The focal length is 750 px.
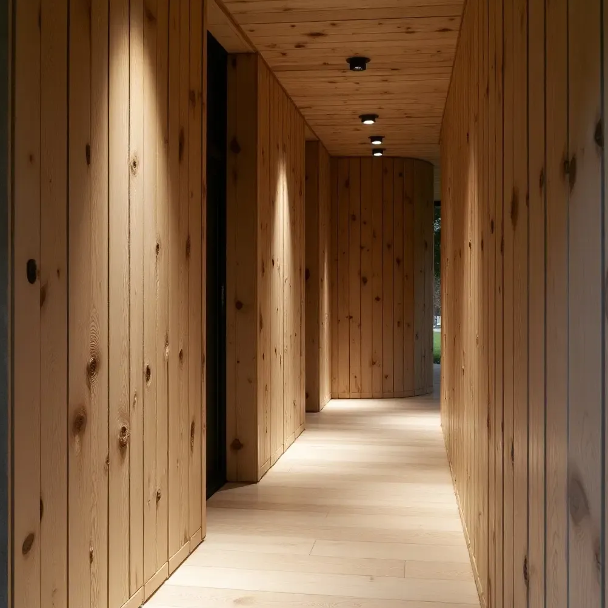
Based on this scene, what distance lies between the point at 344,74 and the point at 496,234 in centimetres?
290

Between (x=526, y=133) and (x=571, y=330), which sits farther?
(x=526, y=133)

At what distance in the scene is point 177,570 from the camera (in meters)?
3.00

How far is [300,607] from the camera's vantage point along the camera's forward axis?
2643 millimetres

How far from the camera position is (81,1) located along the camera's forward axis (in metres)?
2.12

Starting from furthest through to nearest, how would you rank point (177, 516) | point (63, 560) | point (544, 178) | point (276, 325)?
point (276, 325) → point (177, 516) → point (63, 560) → point (544, 178)

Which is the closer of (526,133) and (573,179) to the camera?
(573,179)

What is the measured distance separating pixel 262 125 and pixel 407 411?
3473 mm

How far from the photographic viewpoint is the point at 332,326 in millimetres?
8015

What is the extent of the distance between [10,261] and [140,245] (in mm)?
891

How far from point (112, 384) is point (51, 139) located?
0.80m

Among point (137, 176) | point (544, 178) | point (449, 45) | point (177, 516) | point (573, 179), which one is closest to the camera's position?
point (573, 179)

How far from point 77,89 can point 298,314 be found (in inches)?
161

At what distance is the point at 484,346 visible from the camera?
2721 millimetres

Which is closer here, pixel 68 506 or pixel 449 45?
pixel 68 506

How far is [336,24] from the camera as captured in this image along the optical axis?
3.99m

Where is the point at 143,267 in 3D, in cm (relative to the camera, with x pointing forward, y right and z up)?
(264, -56, 13)

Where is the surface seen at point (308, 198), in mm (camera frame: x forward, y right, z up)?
(7025, 40, 985)

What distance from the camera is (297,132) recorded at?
5.99 metres

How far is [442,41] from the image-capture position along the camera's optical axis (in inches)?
166

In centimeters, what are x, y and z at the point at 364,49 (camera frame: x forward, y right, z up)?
(439, 35, 149)

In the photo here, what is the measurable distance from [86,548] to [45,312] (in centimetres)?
74

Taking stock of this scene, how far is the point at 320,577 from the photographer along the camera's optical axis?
2.93m
